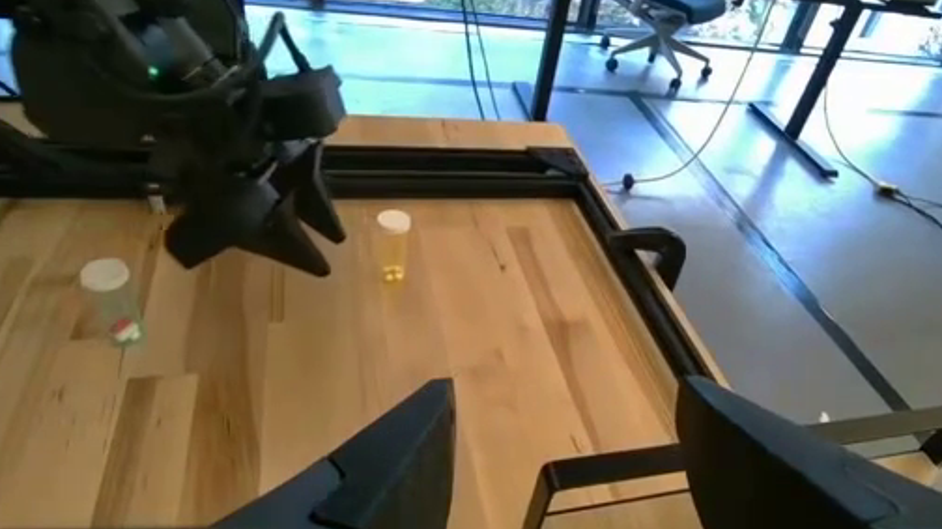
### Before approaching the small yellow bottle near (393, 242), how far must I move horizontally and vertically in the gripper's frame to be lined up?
11.6 centimetres to the left and 7.7 centimetres down

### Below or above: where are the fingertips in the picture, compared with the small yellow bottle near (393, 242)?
below

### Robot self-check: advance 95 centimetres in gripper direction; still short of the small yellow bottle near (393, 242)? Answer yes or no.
no

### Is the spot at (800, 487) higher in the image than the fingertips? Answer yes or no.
no

